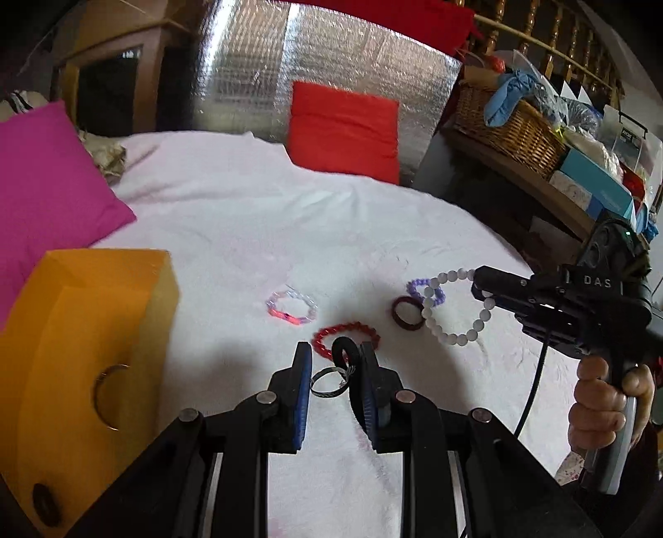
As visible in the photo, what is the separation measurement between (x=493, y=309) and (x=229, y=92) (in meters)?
1.023

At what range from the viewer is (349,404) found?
0.696 feet

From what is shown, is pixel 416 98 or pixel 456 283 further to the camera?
pixel 416 98

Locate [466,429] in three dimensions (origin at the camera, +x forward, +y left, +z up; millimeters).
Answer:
(62, -43, -46)

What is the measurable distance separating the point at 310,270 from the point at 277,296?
6.5 cm

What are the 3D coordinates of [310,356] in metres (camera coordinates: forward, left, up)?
(0.112, 0.009, -0.033)

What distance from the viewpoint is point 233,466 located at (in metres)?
0.047

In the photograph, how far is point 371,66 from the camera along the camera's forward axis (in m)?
0.679

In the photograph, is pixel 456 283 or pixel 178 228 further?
pixel 456 283

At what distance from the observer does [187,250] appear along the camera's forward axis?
11.96 inches

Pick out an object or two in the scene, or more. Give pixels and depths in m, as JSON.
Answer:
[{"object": "white bedspread", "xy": [257, 223], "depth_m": 0.391}]

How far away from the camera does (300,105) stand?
70.9cm

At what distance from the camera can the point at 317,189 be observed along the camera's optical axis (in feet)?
1.790

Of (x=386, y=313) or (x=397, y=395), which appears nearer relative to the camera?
(x=397, y=395)

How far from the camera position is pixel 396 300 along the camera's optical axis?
0.325m

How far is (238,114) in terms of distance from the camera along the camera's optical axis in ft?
2.440

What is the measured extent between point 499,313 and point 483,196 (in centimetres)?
89.8

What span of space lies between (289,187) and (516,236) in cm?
91.6
